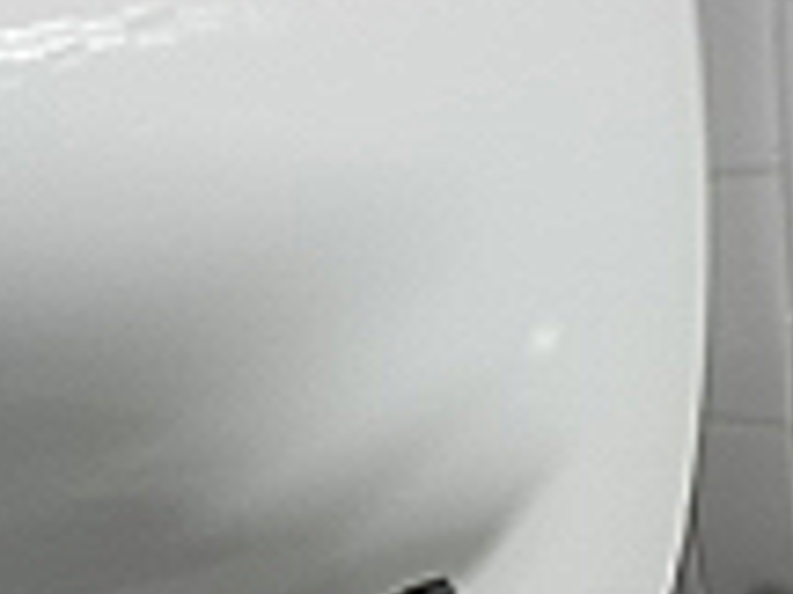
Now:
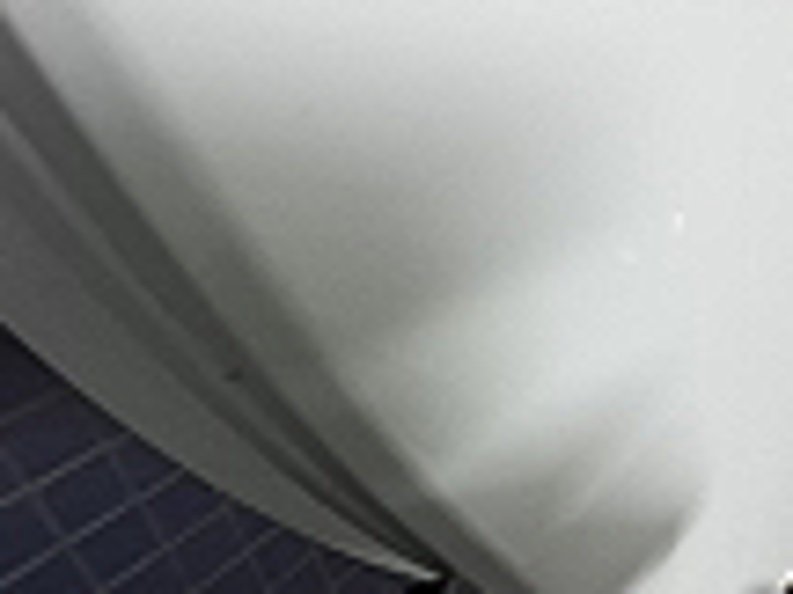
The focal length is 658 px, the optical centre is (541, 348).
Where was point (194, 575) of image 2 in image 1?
out of view
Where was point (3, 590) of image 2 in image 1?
out of view
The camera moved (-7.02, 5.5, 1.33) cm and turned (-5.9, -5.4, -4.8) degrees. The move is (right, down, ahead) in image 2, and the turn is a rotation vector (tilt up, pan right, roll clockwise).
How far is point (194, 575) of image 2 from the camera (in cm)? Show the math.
Same point in image 1: out of view, so can't triangulate
Estimated depth ≈ 55.5 cm
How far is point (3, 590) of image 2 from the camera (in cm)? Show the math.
Same point in image 1: out of view, so can't triangulate
Estimated depth ≈ 44.9 cm
